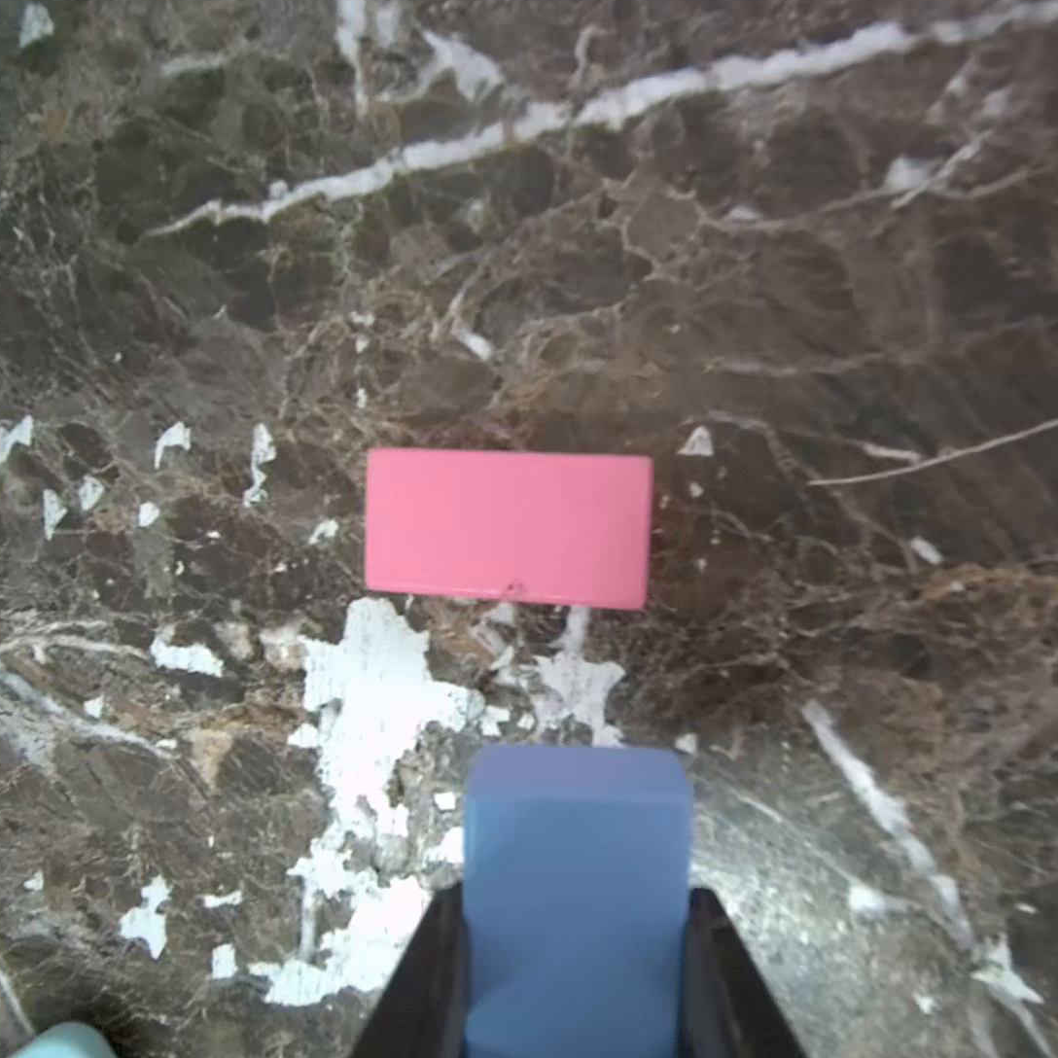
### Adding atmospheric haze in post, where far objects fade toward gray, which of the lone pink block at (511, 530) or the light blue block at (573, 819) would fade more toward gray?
the lone pink block

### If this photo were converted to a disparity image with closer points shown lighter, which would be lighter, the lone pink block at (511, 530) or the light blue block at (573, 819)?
the light blue block

